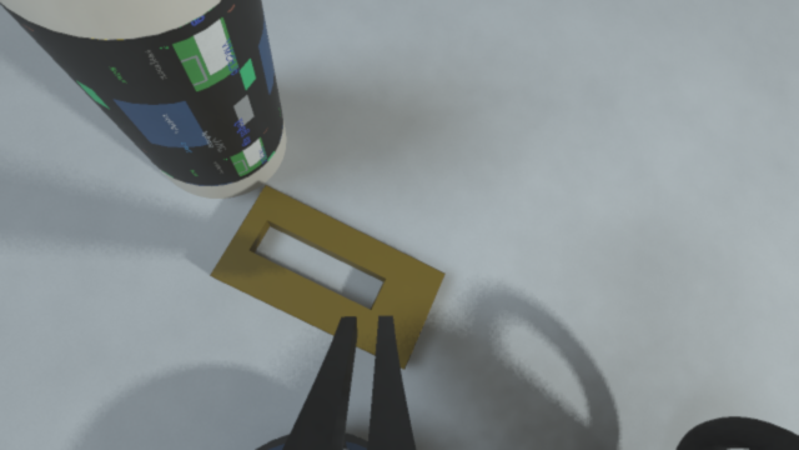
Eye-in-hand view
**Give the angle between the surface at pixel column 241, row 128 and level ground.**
90°

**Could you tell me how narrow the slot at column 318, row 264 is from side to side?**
0.5 inches

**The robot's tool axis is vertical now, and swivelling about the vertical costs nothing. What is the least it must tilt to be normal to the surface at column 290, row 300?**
0°

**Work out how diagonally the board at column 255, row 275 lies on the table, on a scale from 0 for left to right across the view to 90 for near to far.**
25°

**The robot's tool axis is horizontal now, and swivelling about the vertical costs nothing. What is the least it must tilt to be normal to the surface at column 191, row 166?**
0°

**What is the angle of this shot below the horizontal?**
72°

